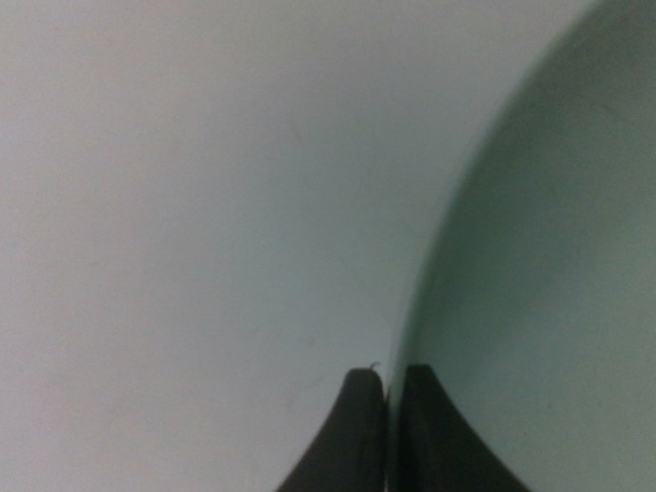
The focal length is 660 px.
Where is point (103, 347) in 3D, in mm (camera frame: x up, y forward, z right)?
(-29, 198, -65)

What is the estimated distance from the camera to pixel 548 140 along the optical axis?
0.147m

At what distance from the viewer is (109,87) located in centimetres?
19.6

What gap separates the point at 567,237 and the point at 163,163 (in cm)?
11.5

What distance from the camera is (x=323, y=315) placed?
202mm

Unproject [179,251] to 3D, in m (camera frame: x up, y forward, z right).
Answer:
(-0.002, 0.198, -0.043)

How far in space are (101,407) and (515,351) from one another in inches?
4.76

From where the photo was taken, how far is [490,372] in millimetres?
148

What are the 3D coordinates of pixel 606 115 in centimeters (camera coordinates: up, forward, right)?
(3.0, 14.8, 6.4)

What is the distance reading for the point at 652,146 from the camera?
150mm

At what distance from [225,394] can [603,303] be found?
0.111 metres

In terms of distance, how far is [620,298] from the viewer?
15.1 centimetres

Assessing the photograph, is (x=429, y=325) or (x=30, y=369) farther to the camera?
(x=30, y=369)

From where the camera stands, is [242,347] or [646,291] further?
[242,347]

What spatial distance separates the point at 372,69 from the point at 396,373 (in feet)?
0.306

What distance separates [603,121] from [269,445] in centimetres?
13.1

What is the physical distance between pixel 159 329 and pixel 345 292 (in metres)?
0.056

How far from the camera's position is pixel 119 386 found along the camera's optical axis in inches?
7.81

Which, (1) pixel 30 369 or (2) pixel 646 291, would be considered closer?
(2) pixel 646 291

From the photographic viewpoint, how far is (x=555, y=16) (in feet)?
0.662

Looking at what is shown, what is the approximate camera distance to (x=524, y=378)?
14.9 cm
